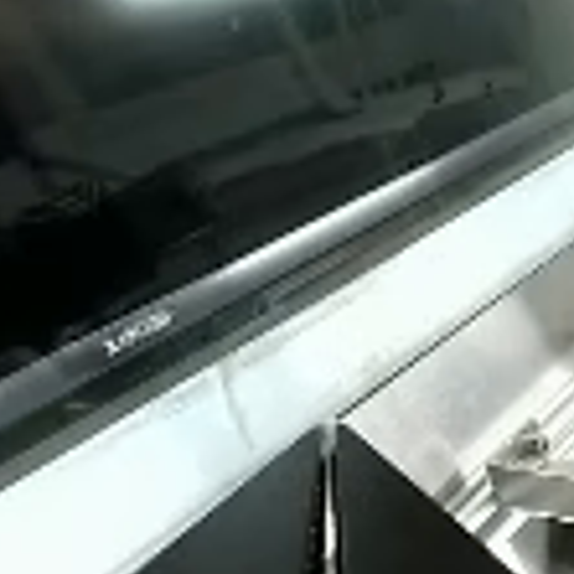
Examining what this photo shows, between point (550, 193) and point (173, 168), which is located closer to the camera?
point (173, 168)

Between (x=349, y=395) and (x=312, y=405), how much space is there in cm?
2.0

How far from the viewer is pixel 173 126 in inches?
16.01

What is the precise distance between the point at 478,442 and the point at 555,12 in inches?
9.69

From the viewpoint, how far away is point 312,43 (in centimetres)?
46.7

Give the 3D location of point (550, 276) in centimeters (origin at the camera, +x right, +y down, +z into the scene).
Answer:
(11.9, -0.5, 55.9)

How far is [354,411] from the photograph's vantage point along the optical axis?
0.437 metres

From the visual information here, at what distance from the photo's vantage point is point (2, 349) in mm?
344

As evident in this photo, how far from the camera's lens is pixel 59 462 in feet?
1.128

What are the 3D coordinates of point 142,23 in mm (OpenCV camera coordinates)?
(-47, -85, 402)

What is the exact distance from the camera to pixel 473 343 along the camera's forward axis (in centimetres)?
50.2

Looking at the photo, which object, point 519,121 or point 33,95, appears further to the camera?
point 519,121

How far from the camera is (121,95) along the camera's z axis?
0.391 metres

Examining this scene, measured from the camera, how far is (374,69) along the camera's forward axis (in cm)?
49.5

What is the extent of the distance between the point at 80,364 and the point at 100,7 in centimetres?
11.4

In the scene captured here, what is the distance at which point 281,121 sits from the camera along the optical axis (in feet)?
1.469

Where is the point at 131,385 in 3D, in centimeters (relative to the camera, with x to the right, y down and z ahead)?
(-4.6, 3.0, 37.4)

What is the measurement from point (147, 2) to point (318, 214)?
100 millimetres

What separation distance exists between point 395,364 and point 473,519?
0.064 m

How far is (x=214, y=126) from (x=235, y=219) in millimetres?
32
